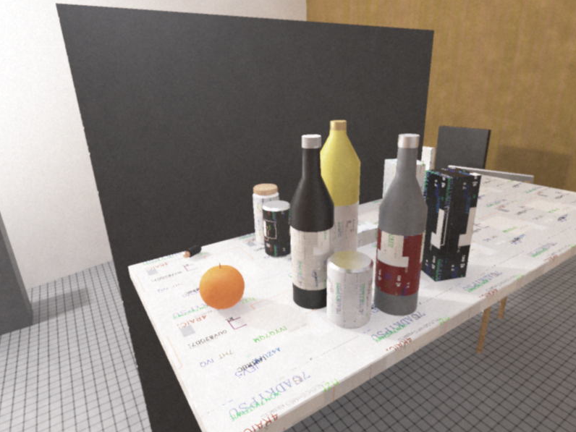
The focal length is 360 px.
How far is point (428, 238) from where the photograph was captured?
2.369 feet

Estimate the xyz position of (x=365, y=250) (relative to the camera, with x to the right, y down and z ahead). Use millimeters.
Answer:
(184, 83, 856)

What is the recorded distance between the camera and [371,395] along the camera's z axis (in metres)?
1.603

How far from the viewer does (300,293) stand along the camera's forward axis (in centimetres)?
63.9

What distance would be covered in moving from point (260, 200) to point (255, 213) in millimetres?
44

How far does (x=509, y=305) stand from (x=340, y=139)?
2102 millimetres

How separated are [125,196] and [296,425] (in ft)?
3.727

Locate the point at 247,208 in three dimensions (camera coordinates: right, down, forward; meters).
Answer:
(-0.144, -0.029, 1.282)

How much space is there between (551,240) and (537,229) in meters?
0.075

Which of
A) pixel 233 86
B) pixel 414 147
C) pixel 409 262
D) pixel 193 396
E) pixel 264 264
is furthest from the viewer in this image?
pixel 233 86

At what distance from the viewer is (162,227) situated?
1132 millimetres

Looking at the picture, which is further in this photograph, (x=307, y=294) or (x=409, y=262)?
(x=307, y=294)

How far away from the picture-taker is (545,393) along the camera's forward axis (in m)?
1.584

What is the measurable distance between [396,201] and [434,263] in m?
0.226

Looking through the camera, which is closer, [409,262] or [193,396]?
[193,396]

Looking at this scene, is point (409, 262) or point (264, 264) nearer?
point (409, 262)

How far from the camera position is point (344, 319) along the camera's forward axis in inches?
22.82

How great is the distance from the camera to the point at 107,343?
6.527ft

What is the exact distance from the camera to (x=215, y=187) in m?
1.193

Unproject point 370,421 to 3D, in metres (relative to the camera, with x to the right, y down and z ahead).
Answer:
(0.340, 0.850, 1.481)

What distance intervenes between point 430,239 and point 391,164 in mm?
196

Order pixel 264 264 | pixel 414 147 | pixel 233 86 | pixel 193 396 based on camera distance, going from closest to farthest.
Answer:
pixel 193 396 → pixel 414 147 → pixel 264 264 → pixel 233 86

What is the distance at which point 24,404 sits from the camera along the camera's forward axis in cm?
161.6
